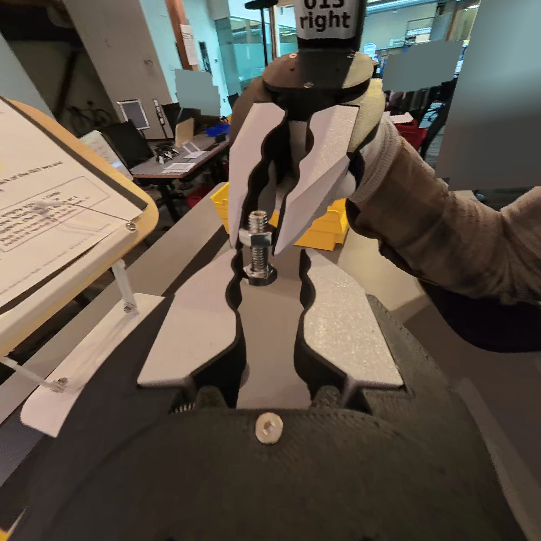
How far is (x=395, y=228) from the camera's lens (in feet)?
0.903

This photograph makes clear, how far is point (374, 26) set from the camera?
495.9 centimetres

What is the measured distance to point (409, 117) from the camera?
162.3 centimetres

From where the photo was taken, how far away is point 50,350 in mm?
379

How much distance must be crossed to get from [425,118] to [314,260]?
4.225m

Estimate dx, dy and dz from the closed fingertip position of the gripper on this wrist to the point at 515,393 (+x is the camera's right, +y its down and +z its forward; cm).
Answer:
(28.3, 15.2, 11.9)

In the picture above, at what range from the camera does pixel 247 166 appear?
0.123m

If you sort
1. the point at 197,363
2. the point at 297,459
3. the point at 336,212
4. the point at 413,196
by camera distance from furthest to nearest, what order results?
the point at 336,212
the point at 413,196
the point at 197,363
the point at 297,459

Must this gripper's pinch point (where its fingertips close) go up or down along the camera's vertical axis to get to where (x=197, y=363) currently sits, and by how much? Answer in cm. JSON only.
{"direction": "down", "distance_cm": 3.8}

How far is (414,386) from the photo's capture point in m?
0.060

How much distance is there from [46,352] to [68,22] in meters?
8.326

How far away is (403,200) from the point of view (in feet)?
0.831

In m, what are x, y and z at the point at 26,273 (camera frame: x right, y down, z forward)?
(-0.239, 0.003, 0.222)

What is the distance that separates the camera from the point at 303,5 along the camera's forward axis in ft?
0.462

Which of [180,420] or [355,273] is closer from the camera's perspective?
[180,420]

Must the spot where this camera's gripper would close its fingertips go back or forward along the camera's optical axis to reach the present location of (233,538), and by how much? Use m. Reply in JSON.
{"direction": "back", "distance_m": 0.106}

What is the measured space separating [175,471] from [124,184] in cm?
38.4

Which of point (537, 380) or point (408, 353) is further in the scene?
point (537, 380)

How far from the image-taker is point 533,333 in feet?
0.957

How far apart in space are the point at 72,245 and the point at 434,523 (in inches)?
13.31

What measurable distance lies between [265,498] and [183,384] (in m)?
0.033

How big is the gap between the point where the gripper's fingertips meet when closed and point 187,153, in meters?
3.001

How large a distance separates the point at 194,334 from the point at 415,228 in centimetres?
28.7

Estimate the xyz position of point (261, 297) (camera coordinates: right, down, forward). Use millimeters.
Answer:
(-17, 48, 411)

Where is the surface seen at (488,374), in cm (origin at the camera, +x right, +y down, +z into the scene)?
(26.8, 12.8, 28.0)

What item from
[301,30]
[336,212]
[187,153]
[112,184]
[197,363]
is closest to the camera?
[197,363]

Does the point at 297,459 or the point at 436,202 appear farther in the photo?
the point at 436,202
